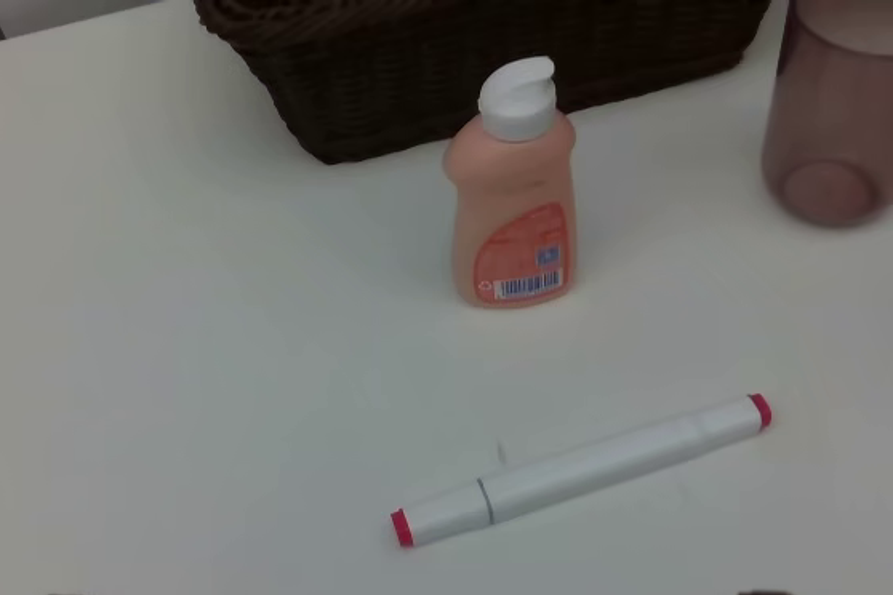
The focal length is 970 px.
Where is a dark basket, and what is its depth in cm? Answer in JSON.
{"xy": [429, 66], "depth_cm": 46.4}
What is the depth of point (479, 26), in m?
0.451
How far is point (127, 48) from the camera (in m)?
0.584
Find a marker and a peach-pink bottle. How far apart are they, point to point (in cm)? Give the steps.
Marker: at (581, 467), depth ~ 38.3 cm
Peach-pink bottle: at (512, 199), depth ~ 39.2 cm
Offset in the image plane ~ 11.0 cm
Depth offset = 39.2 - 38.3 = 0.9 cm
Distance = sqrt(offset in the image plane**2 + depth offset**2) = sqrt(11.0**2 + 0.9**2) = 11.0 cm
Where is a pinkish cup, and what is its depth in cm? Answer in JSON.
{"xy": [829, 112], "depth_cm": 40.0}
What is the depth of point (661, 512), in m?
0.380
